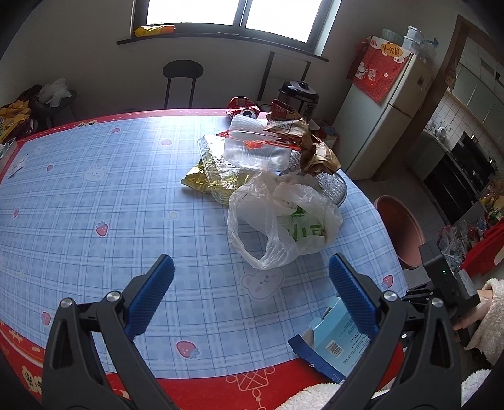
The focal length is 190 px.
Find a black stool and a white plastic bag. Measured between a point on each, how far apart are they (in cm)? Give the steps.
Black stool: at (188, 68), depth ~ 86.6 cm
White plastic bag: at (263, 202), depth ~ 27.4 cm
Gap in the image plane ~ 84.7 cm
Depth gap = 86.6 - 27.4 = 59.2 cm
Straight-line distance = sqrt(gap in the image plane**2 + depth gap**2) = sqrt(84.7**2 + 59.2**2) = 103.3 cm
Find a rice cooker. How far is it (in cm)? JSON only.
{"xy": [296, 94], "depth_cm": 108.6}
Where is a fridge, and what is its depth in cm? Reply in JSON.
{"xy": [368, 127], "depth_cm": 131.8}
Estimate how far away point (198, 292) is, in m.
0.241
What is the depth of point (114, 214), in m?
0.278
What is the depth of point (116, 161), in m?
0.350
